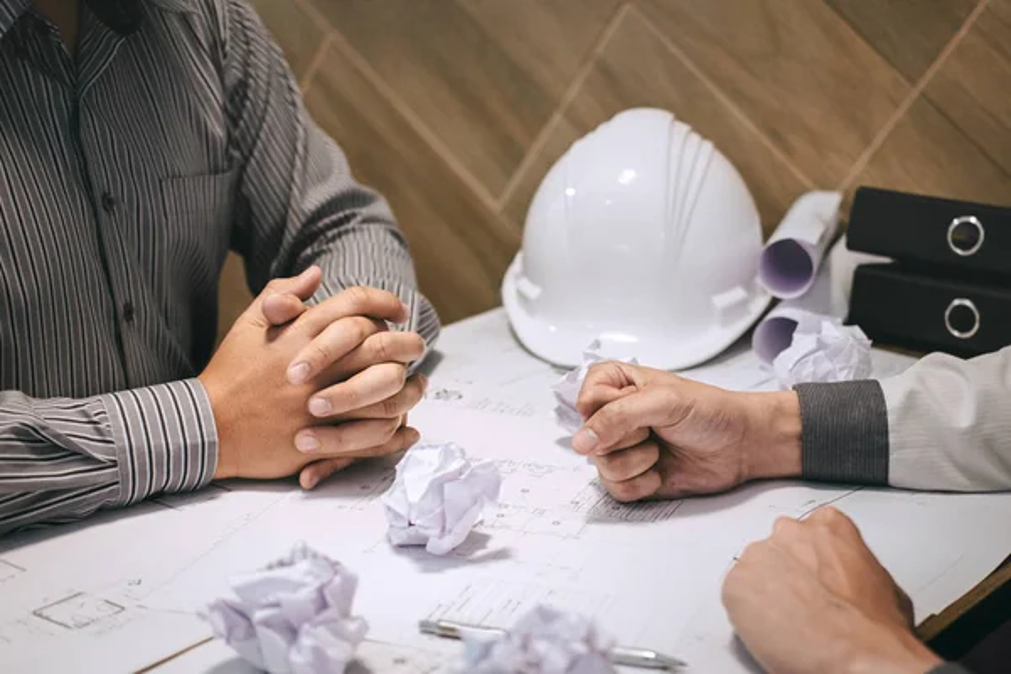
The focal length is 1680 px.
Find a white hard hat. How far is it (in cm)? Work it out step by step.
Location: (637, 248)
Edge pixels: (526, 346), (732, 167)
Size in the image = √((732 − 526)² + (346 − 167)²) = 273 px
Physical size ≈ 25.3 cm
Depth = focal length × physical size ÷ size in the image = 1680 × 25.3 ÷ 273 = 155.7 cm
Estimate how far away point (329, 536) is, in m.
1.237
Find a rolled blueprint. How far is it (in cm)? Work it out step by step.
Location: (811, 302)
Edge pixels: (755, 353), (863, 253)
Size in the image = √((863 − 755)² + (353 − 253)²) = 147 px
Physical size ≈ 13.7 cm
Depth = focal length × physical size ÷ size in the image = 1680 × 13.7 ÷ 147 = 156.6 cm
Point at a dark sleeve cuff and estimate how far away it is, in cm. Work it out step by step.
Location: (845, 432)
Edge pixels: (831, 385), (858, 482)
Size in the image = √((858 − 831)² + (482 − 385)²) = 101 px
Physical size ≈ 7.8 cm
Depth = focal length × physical size ÷ size in the image = 1680 × 7.8 ÷ 101 = 129.7 cm
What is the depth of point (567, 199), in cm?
157.4
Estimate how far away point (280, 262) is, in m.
1.579
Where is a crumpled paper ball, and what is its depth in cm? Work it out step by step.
Location: (438, 497)
Edge pixels: (390, 538), (491, 462)
Size in the image = √((491 − 390)² + (538 − 462)²) = 126 px
Physical size ≈ 9.1 cm
Depth = focal length × physical size ÷ size in the image = 1680 × 9.1 ÷ 126 = 121.3 cm
